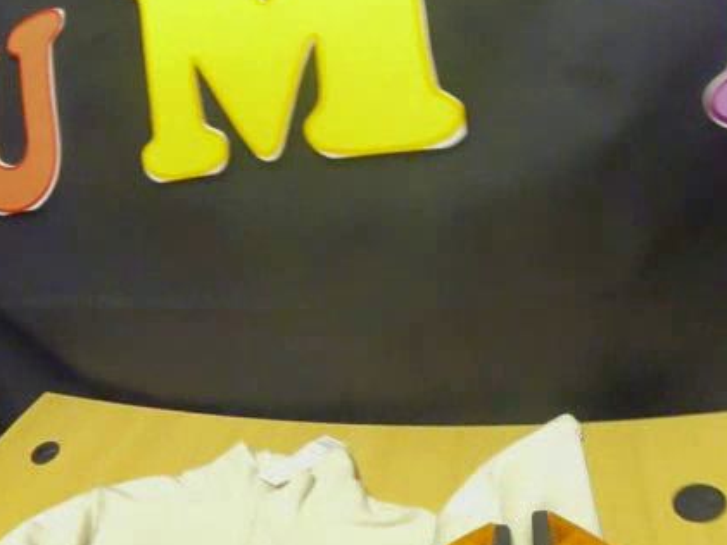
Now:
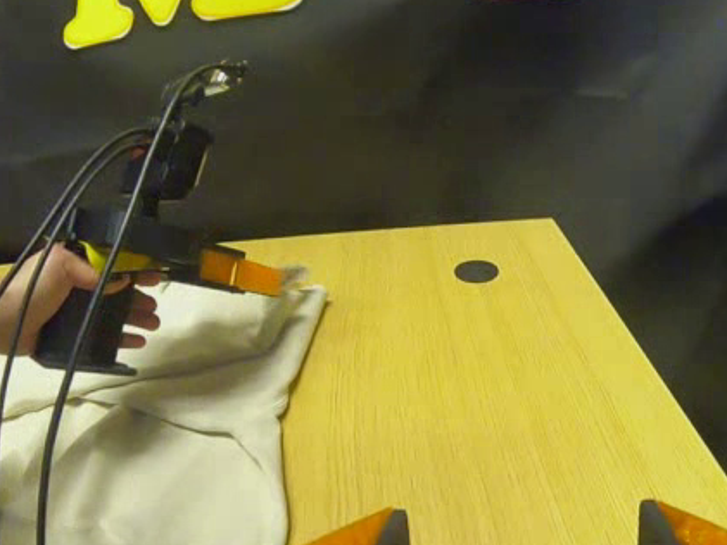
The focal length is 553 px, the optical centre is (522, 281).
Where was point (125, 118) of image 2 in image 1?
[242, 271]
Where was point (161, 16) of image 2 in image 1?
[265, 147]
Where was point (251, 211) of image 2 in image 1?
[413, 398]
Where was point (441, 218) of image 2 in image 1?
[655, 415]
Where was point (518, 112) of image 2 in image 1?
out of view
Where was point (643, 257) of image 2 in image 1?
out of view
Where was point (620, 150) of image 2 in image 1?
out of view
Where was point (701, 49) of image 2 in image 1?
out of view
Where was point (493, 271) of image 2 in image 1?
out of view
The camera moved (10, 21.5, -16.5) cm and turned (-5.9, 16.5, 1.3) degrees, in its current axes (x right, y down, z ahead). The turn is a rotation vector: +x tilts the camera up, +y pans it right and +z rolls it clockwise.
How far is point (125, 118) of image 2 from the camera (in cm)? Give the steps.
Match in image 1: (242, 271)
Lens distortion: too large to triangulate
Depth by eye ~ 60.5 cm
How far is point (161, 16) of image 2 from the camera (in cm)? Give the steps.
Match in image 1: (265, 147)
Lens distortion: too large to triangulate
Depth by eye ~ 54.2 cm
